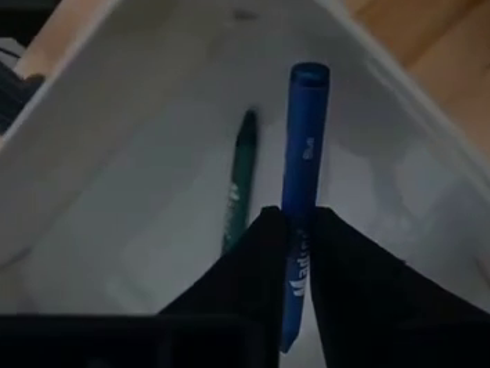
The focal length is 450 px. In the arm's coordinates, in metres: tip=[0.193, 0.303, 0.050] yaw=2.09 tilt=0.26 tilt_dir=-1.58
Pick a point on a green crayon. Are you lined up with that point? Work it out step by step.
Green crayon: at (238, 180)
Going straight down, the gripper lands at: (328, 172)
Offset right in the image ≈ -0.033 m
Offset up in the image ≈ -0.004 m
Image right, in the arm's axes = (cos(yaw), sin(yaw)) = (cos(2.09), sin(2.09)) = (-0.496, 0.868)
Image up, in the arm's axes = (-sin(yaw), cos(yaw)) = (-0.868, -0.496)
Move = offset right × image right + offset up × image up = -0.033 × (-0.496, 0.868) + (-0.004) × (-0.868, -0.496) = (0.020, -0.027) m
New position = tip + move = (0.193, 0.303) + (0.020, -0.027) = (0.213, 0.276) m
Length of the move = √(0.020² + (-0.027)²) = 0.034 m
Lined up (within 0.02 m)? 0.034 ≥ 0.02, so no
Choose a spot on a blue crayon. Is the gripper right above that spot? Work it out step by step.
Blue crayon: at (305, 140)
Going straight down, the gripper lands at: (328, 172)
Offset right in the image ≈ 0.002 m
Offset up in the image ≈ 0.025 m
Image right, in the arm's axes = (cos(yaw), sin(yaw)) = (cos(2.09), sin(2.09)) = (-0.496, 0.868)
Image up, in the arm's axes = (-sin(yaw), cos(yaw)) = (-0.868, -0.496)
Move = offset right × image right + offset up × image up = 0.002 × (-0.496, 0.868) + 0.025 × (-0.868, -0.496) = (-0.023, -0.011) m
New position = tip + move = (0.193, 0.303) + (-0.023, -0.011) = (0.170, 0.292) m
Length of the move = √((-0.023)² + (-0.011)²) = 0.025 m
Lined up (within 0.02 m)? 0.025 ≥ 0.02, so no
